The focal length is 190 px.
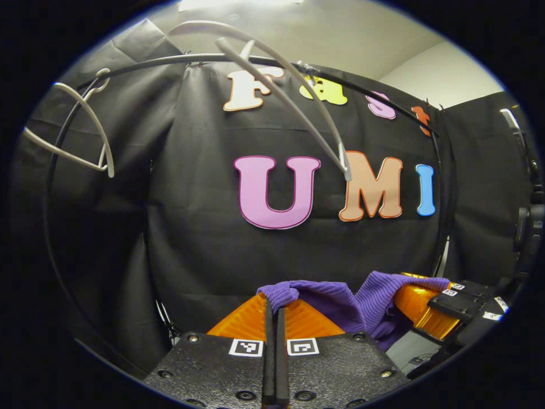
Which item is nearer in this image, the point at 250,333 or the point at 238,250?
the point at 250,333

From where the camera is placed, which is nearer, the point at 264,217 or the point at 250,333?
the point at 250,333

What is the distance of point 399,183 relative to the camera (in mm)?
621

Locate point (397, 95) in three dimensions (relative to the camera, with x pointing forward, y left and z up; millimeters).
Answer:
(693, -749, 753)

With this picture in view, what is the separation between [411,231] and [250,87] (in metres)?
0.975

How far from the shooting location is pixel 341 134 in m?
0.639

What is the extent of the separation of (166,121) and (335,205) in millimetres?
748

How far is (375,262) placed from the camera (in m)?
0.605

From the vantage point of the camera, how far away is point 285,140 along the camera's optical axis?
63.4cm

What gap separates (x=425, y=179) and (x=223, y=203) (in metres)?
0.864

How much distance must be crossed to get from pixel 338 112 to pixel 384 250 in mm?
685

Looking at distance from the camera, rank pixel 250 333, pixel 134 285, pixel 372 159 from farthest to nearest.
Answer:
pixel 372 159
pixel 134 285
pixel 250 333

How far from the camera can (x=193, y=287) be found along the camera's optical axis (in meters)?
0.531

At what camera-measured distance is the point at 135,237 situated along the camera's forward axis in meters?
0.511

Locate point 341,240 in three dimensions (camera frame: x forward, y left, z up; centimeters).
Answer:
(62.5, -25.5, -15.1)

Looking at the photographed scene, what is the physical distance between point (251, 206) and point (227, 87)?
0.608m

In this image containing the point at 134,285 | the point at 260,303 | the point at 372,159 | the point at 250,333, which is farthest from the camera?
the point at 372,159

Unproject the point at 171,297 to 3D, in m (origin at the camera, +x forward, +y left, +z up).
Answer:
(0.516, 0.382, -0.395)

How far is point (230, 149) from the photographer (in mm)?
617

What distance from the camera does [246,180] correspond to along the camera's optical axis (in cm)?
61.5

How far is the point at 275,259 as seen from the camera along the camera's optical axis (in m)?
0.596

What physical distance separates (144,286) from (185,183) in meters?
0.471

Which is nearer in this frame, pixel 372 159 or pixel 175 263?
pixel 175 263
